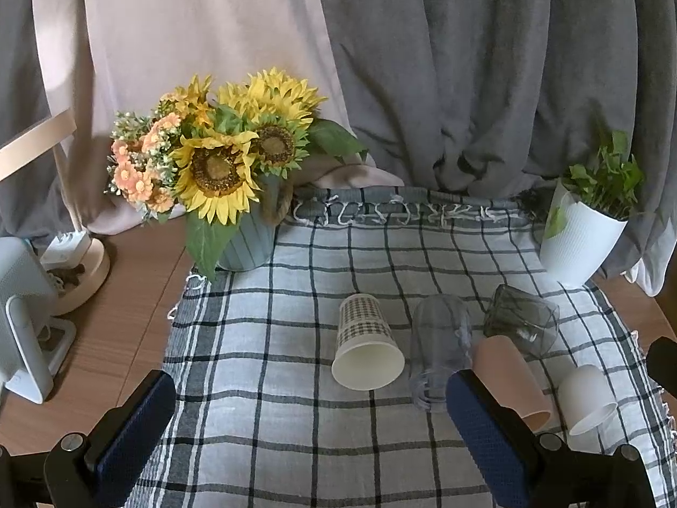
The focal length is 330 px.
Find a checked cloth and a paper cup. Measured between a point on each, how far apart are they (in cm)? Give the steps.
Checked cloth: at (285, 489), depth ~ 26.6 cm
Paper cup: at (369, 358), depth ~ 31.6 cm
Gap in the image plane ~ 14.5 cm
Depth gap = 31.6 - 26.6 = 5.0 cm
Straight-line distance = sqrt(gap in the image plane**2 + depth gap**2) = sqrt(14.5**2 + 5.0**2) = 15.3 cm
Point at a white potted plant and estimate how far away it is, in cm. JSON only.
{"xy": [581, 240], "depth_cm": 37.5}
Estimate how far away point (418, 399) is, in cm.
31.2
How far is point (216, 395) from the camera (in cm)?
34.0
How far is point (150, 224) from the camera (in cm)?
60.8
